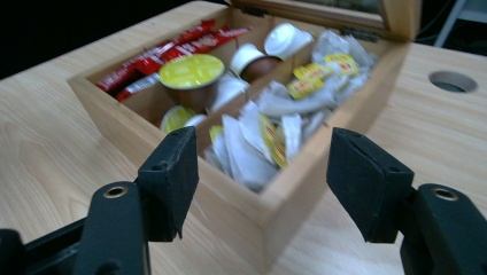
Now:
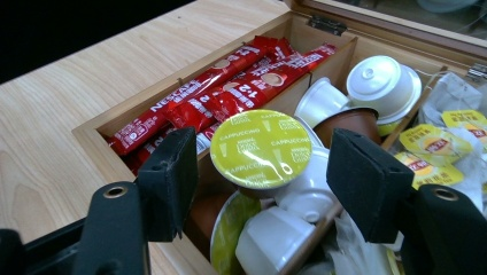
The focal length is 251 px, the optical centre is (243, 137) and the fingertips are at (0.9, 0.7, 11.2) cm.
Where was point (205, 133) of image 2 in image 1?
[157, 71]
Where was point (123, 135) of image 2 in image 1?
[104, 81]
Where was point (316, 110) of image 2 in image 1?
[242, 63]
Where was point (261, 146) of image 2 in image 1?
[190, 69]
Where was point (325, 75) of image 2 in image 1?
[250, 41]
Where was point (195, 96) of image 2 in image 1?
[154, 54]
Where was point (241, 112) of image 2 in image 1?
[182, 57]
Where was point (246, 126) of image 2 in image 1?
[183, 62]
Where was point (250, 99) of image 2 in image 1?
[191, 52]
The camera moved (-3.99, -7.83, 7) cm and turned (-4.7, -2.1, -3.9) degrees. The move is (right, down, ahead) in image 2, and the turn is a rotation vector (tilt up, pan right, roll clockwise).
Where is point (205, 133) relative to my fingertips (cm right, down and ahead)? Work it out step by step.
Same point in image 1: (157, 71)
Lens distortion: small
Without the rotation = (157, 71) rotated by (4.7, 2.1, 3.9) degrees = (170, 44)
Shift in y = 44 - 133 = -89 px
Pixels from centre = 44 - 137 = -93 px
Depth = (focal length × move down - pixels from centre × move ahead) / shift = (251 × (-7.83) - (-93) × 7) / (-89) = (-1965.33 - (-651)) / (-89) = -1314.33 / (-89) = 14.8 cm
Right of the camera = (x - centre x) × depth / focal length = (205 - 243) × 14.8 / 251 = -2.2 cm
Down from the camera = (y - centre y) × depth / focal length = (133 - 137) × 14.8 / 251 = -0.2 cm
Offset = (right, down, depth) - fingertips = (-2.2, -0.2, 14.8) - (0.9, 0.7, 11.2) = (-3.1, -0.9, 3.6) cm
Between the fingers? no
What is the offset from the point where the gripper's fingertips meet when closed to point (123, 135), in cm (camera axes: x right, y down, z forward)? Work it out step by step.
Same point in image 1: (104, 81)
Lens distortion: small
Without the rotation = (104, 81) rotated by (4.7, 2.1, 3.9) degrees = (118, 51)
Shift in y = 51 - 135 = -84 px
Pixels from centre = 51 - 137 = -86 px
Depth = (focal length × move down - pixels from centre × move ahead) / shift = (251 × (-7.83) - (-86) × 7) / (-84) = (-1965.33 - (-602)) / (-84) = -1363.33 / (-84) = 16.2 cm
Right of the camera = (x - centre x) × depth / focal length = (123 - 243) × 16.2 / 251 = -7.7 cm
Down from the camera = (y - centre y) × depth / focal length = (135 - 137) × 16.2 / 251 = -0.1 cm
Offset = (right, down, depth) - fingertips = (-7.7, -0.1, 16.2) - (0.9, 0.7, 11.2) = (-8.6, -0.8, 5.0) cm
Between the fingers? no
